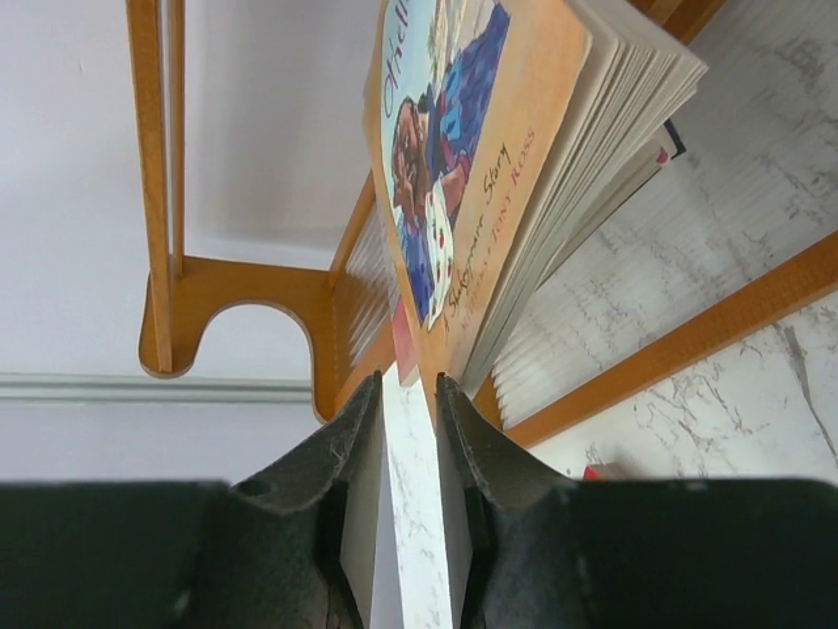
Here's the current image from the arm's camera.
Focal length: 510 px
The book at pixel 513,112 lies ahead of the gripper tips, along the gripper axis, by 0.021 m.
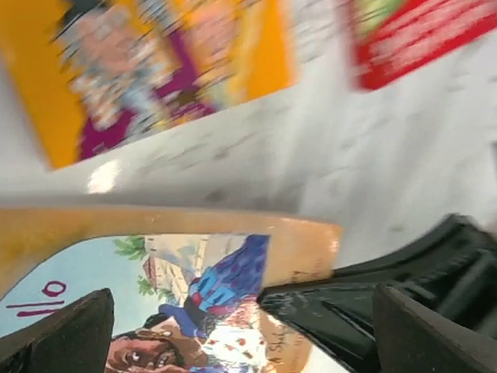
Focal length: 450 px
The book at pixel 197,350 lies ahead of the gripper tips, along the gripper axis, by 0.039 m.
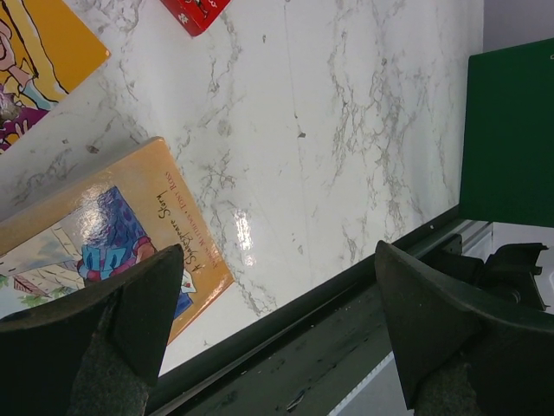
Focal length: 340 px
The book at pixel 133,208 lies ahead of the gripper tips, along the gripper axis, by 0.049 m.
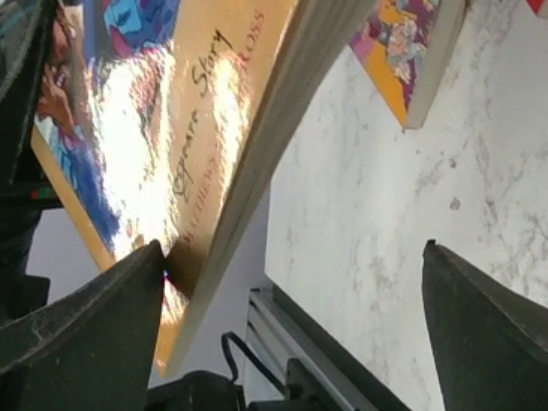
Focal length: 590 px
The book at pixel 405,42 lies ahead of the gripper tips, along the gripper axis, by 0.237 m.
